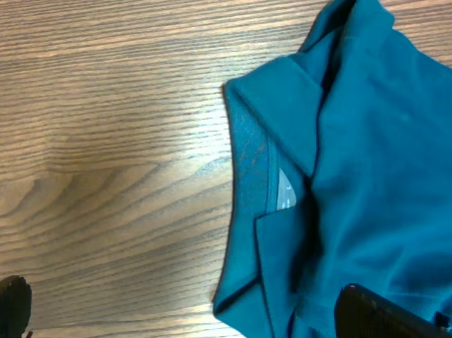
How far forward of the tool tip is the shirt fabric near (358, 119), along the tool axis in meters? A rough figure will do. Number only.
0.16
how far sideways is the shirt fabric from the tool tip
Measure in meters. A rough figure will do. Number only. Use signs: + is left.
-0.13
